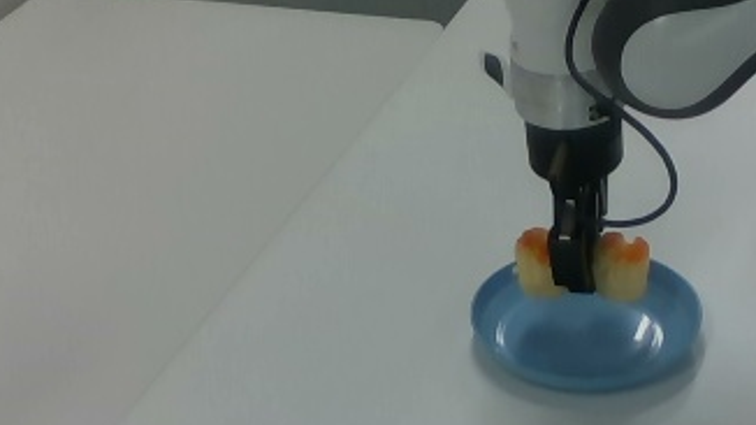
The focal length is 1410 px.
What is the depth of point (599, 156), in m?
1.072
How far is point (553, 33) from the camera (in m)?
0.997
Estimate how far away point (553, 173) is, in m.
1.083
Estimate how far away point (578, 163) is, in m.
1.071
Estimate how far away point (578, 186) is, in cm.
108.5
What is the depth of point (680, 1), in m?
0.878
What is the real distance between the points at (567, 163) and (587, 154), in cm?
1.7
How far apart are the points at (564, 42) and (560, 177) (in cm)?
11.9
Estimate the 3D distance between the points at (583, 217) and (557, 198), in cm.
2.7
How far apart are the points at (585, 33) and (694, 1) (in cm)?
13.2
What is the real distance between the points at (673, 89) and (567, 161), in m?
0.177
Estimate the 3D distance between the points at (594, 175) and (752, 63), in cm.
20.5
